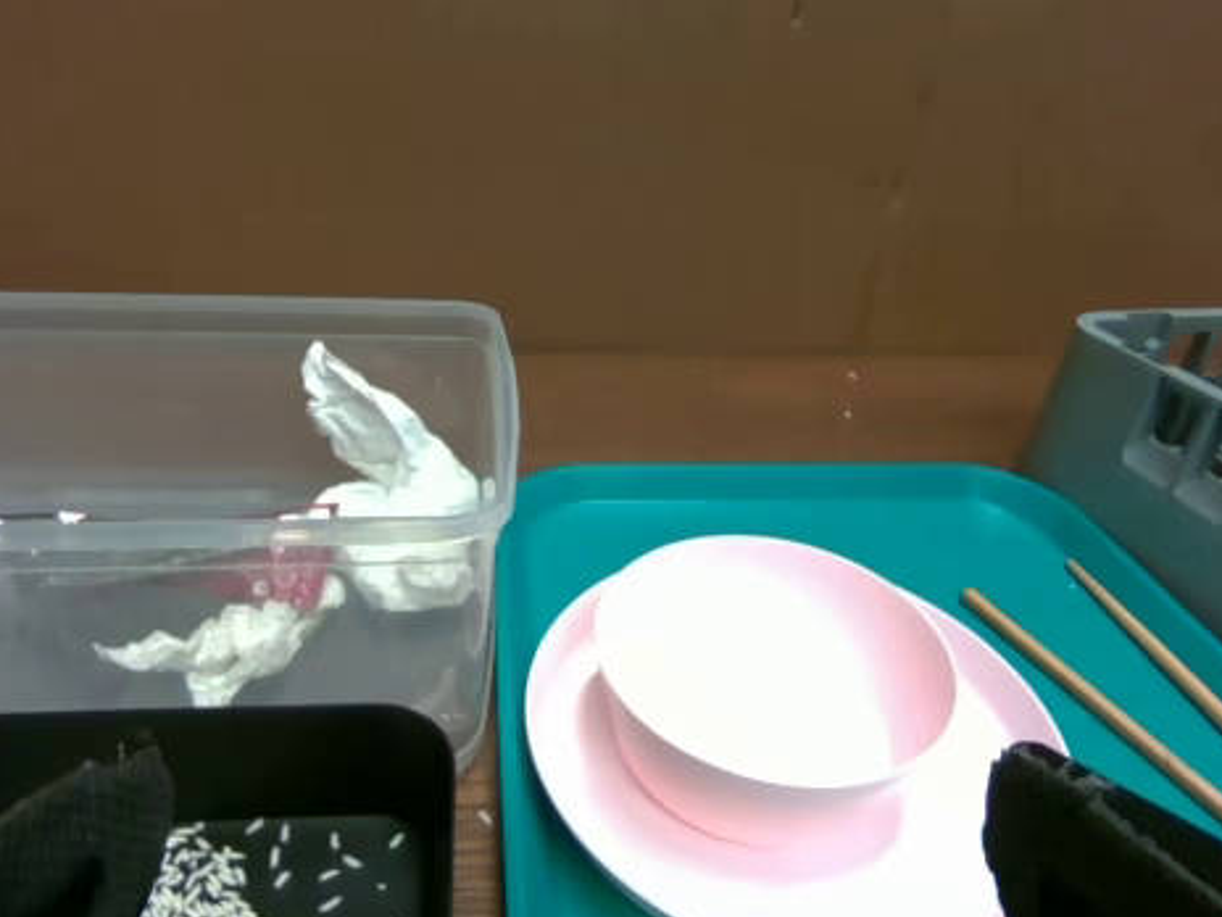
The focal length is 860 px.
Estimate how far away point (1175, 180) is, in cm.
61.3
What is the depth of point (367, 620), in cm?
28.7
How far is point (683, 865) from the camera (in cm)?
25.1
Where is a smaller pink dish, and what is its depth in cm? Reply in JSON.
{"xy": [775, 665], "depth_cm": 31.6}
